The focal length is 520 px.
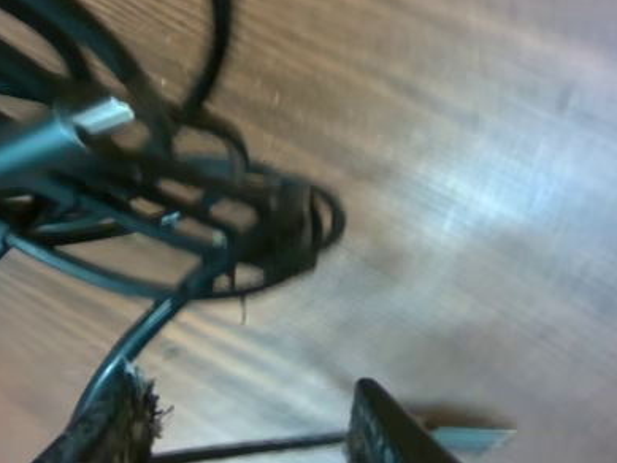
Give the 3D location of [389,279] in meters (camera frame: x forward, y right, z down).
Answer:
(0.221, 0.033, 0.020)

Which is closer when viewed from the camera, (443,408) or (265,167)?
(443,408)

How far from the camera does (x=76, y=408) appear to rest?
0.27 m

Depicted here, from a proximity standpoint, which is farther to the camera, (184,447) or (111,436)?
(184,447)

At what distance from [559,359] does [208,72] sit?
0.20 meters

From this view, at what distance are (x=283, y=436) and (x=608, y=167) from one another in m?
0.17

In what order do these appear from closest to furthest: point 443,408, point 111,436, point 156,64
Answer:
point 111,436, point 443,408, point 156,64

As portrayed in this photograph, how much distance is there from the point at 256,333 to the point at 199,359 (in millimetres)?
33

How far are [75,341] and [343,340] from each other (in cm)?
14.7

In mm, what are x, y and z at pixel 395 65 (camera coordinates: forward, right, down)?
(224, 37, -71)

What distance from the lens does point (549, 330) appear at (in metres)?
0.20

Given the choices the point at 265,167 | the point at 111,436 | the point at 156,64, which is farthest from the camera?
the point at 156,64

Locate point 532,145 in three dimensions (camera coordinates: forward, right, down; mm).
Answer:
(206, 86, -34)

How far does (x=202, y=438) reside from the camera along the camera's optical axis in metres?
0.24

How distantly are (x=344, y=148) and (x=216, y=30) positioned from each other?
0.09 metres

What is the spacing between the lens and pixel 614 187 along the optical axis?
198 mm

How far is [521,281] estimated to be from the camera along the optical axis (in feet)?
0.67

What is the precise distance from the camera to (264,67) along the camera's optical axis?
0.24 metres

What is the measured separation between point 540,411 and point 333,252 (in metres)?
0.10

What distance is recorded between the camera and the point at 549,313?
202mm

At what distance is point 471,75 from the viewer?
0.21 metres

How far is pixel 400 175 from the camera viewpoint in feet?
0.73
